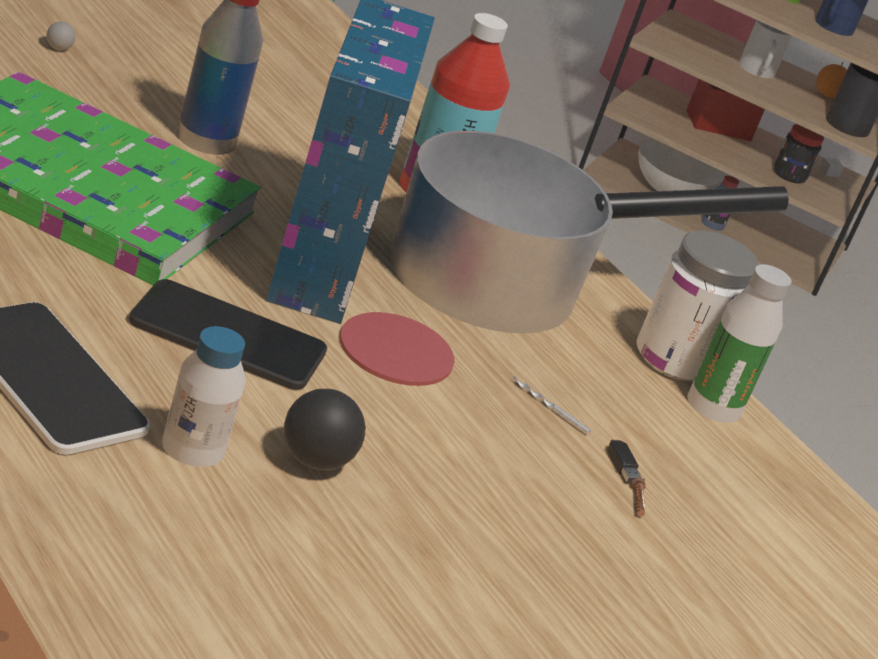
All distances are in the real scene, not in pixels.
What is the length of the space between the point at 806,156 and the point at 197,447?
2.336 meters

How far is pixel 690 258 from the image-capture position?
4.768 ft

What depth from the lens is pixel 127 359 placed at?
4.268 ft

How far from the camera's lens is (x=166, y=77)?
1.692 m

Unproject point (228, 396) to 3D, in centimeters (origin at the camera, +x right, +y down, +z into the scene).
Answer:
(-14.0, 4.5, 119.5)

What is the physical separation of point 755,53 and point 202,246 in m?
2.115

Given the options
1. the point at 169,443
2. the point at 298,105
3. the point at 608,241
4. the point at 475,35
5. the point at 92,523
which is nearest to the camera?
the point at 92,523

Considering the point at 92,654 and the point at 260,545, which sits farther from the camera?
the point at 260,545

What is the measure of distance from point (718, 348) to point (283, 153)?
1.466 feet

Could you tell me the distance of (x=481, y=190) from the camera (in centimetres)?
159.4

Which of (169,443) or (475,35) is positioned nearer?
(169,443)

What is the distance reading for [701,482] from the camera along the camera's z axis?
54.46 inches

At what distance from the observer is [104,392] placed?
1247 mm

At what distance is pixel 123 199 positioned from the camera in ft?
4.701

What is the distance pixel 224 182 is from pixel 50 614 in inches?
20.77

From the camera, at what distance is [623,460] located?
4.457 feet

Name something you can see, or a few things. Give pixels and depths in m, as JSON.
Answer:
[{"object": "ball", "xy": [324, 429], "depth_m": 1.222}, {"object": "phone", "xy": [262, 334], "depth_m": 1.363}]

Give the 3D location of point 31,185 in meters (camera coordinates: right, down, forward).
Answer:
(-0.319, -0.113, 1.411)
